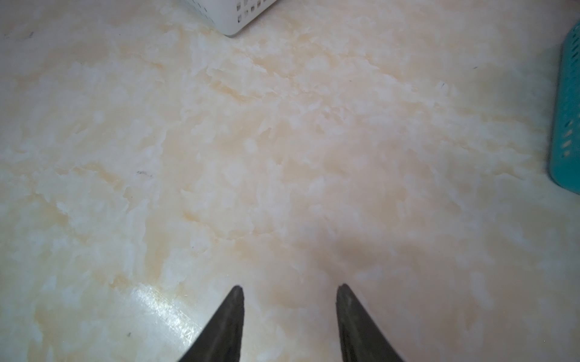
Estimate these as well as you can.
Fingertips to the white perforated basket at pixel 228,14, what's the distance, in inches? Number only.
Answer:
10.3
